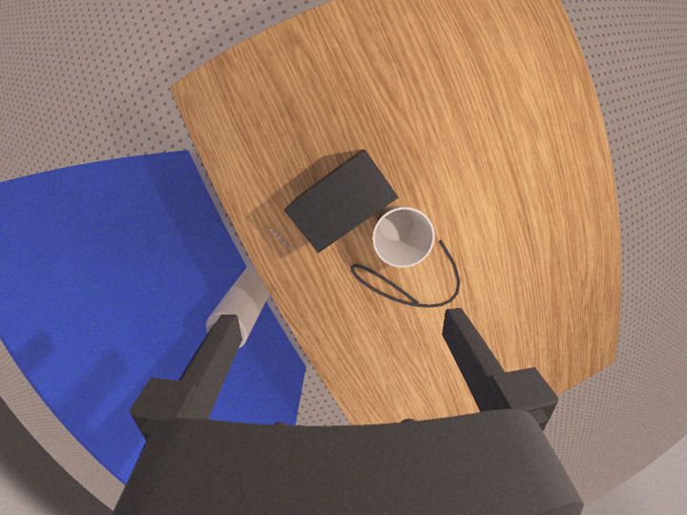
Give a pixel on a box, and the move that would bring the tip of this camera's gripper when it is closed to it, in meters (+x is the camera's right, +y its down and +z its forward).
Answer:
(341,200), offset (-0.002, -0.113, 0.269)

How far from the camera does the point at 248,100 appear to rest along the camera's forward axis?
18.44 inches

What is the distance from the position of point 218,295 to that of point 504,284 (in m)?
0.808

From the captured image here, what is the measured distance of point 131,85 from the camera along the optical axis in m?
0.963

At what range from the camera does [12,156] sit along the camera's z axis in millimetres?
1033

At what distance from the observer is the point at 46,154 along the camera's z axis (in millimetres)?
1044

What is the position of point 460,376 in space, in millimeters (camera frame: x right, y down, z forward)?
(264, 268, 653)

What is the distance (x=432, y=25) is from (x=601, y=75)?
114.4 cm

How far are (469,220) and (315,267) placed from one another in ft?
0.946

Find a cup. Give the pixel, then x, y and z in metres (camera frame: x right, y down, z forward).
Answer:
(403,236), at (0.102, -0.035, 0.541)

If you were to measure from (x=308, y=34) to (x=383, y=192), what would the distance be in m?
0.295

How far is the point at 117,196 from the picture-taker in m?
0.639

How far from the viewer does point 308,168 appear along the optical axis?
50.8 cm

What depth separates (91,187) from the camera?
1.819 feet

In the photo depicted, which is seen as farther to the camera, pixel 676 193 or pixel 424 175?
pixel 676 193

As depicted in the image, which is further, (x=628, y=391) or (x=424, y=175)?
(x=628, y=391)

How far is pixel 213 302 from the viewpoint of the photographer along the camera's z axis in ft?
2.974

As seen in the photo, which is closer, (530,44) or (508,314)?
(530,44)

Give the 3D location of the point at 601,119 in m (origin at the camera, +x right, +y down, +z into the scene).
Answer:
(0.516, -0.276, 0.448)
